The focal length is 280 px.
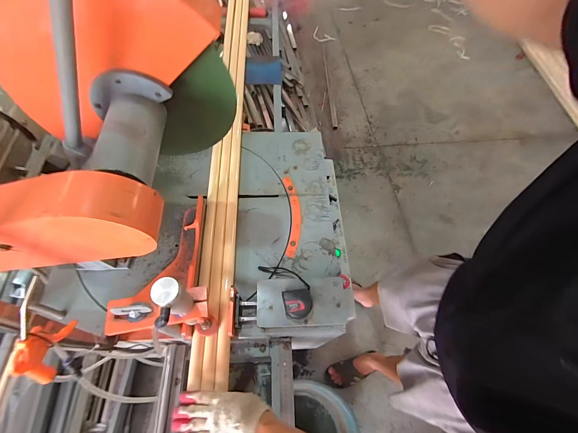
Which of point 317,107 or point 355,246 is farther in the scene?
point 317,107

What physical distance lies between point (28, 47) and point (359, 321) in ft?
4.637

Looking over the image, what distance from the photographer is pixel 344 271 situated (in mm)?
824

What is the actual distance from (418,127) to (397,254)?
3.445ft

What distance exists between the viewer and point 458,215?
5.485ft

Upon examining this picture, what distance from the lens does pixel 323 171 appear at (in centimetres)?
87.4

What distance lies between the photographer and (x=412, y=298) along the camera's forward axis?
2.330 feet

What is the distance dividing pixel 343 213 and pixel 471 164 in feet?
3.480

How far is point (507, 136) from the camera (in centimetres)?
207.7

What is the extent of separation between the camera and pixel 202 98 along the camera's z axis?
0.526 metres

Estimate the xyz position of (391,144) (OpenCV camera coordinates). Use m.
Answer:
(0.703, -0.495, 1.953)

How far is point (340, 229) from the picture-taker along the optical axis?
0.893m

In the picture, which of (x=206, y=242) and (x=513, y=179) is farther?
(x=513, y=179)

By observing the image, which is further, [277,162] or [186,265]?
[277,162]

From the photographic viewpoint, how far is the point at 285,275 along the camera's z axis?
27.67 inches

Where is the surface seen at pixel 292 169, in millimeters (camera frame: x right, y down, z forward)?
(12, -142, 867)

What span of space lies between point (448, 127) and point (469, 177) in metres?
0.399

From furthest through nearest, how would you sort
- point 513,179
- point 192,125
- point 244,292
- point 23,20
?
1. point 513,179
2. point 244,292
3. point 192,125
4. point 23,20

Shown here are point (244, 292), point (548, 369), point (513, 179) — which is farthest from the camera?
point (513, 179)

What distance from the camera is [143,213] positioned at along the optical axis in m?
0.358

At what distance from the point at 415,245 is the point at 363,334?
57.8 centimetres

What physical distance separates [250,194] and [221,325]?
1.196ft

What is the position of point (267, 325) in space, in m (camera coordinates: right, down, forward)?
(-0.049, 0.246, 0.642)
